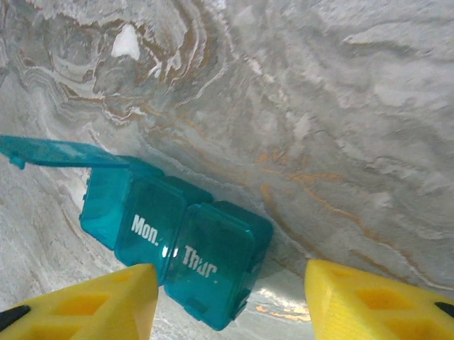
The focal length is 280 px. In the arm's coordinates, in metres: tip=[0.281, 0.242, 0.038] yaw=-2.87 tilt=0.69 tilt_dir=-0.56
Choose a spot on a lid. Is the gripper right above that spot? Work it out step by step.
Lid: pixel (23, 150)
Where the gripper would land: (231, 275)
Offset right in the picture ≈ -0.052 m
Offset up in the picture ≈ 0.043 m
Picture right, in the arm's axes = (cos(yaw), sin(yaw)) = (cos(-2.87), sin(-2.87)) = (-0.963, -0.268)
Picture up, in the arm's axes = (-sin(yaw), cos(yaw)) = (0.268, -0.963)
Move = offset right · picture right + offset up · picture up = -0.052 · (-0.963, -0.268) + 0.043 · (0.268, -0.963) = (0.062, -0.027) m
Goal = tip + move = (0.281, 0.242) + (0.062, -0.027) = (0.343, 0.215) m
Distance to move = √(0.062² + (-0.027)²) = 0.068 m
Lined up (within 0.02 m)? 0.068 ≥ 0.02, so no
